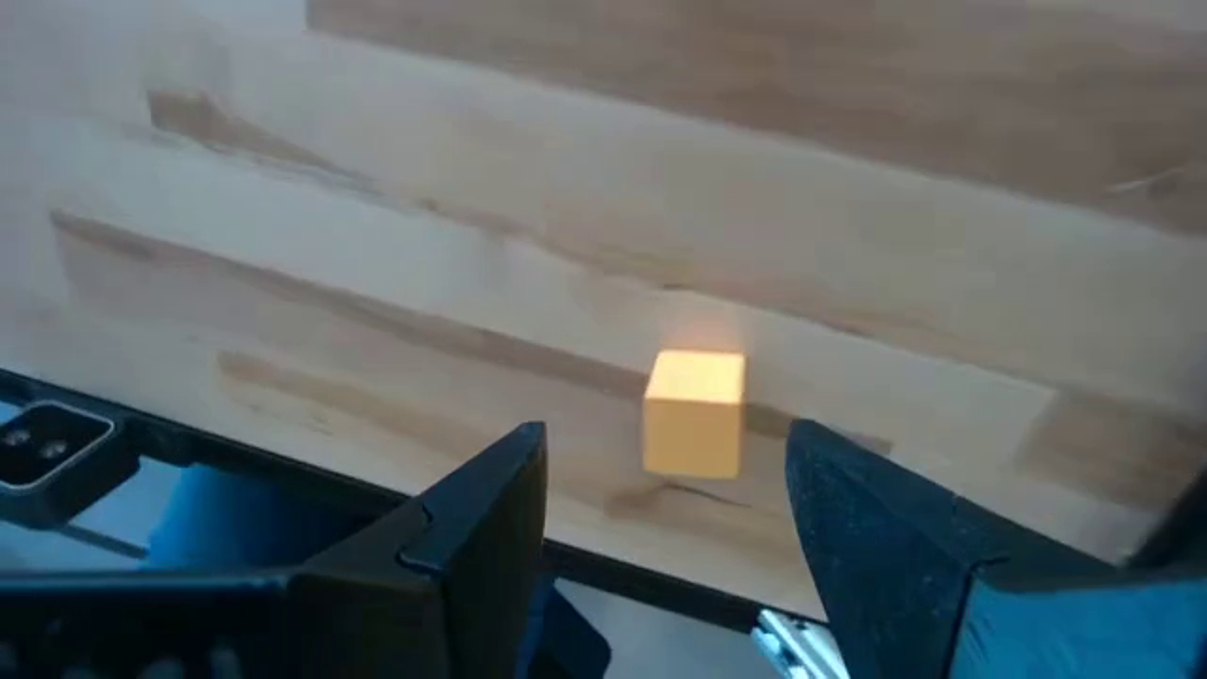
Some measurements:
Before I do anything, I need to know how wide the small tan-orange cube block is. Reply in plain English.
Answer: About 1.2in.
